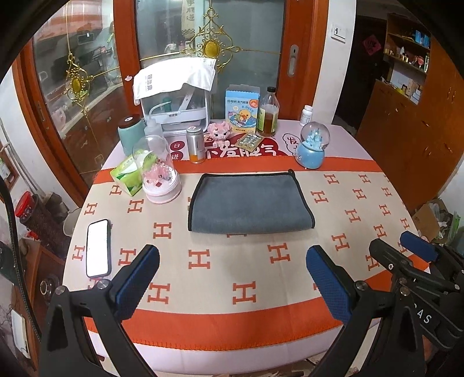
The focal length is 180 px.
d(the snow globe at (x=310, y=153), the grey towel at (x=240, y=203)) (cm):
28
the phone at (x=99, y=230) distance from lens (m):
0.37
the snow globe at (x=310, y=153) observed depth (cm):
51
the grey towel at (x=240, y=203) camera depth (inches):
18
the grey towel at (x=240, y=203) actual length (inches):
12
